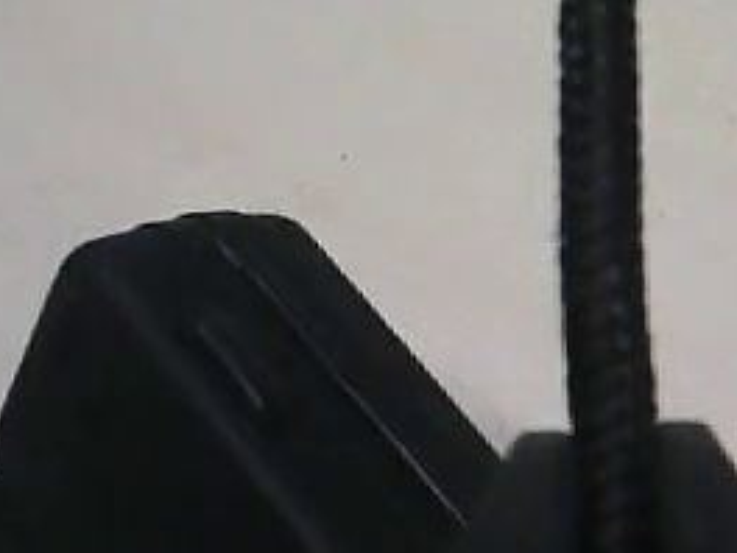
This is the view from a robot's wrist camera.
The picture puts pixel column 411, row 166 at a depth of 471 mm.
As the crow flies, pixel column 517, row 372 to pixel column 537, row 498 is 324 mm.
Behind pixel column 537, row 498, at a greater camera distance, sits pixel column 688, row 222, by 325 mm.
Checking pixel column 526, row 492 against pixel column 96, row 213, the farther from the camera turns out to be pixel column 96, row 213.
